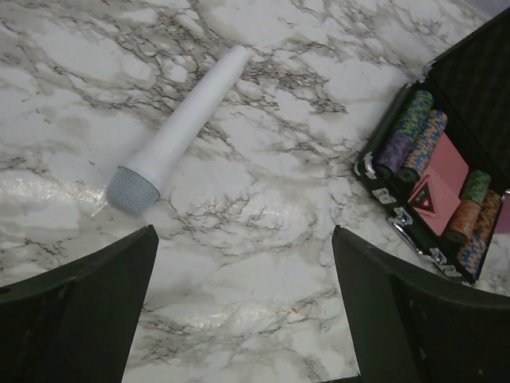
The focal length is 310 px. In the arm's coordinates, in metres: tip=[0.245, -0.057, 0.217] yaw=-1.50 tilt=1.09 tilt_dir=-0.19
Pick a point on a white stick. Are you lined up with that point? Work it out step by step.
White stick: pixel (179, 132)
Going straight down, the gripper lands at: (164, 240)
Gap right in the image: about 0.004 m
Gap up in the image: about 0.110 m
Image right, in the arm's axes = (cos(yaw), sin(yaw)) = (cos(-1.50), sin(-1.50)) = (0.071, -0.997)
Image up, in the arm's axes = (-sin(yaw), cos(yaw)) = (0.997, 0.071)
Move = gap right * image right + gap up * image up = 0.004 * (0.071, -0.997) + 0.110 * (0.997, 0.071) = (0.110, 0.004) m
Target = tip + move = (0.245, -0.057) + (0.110, 0.004) = (0.355, -0.053) m
Length of the move = sqrt(0.110^2 + 0.004^2) = 0.110 m
Lined up (within 0.02 m)? 0.110 >= 0.02, so no
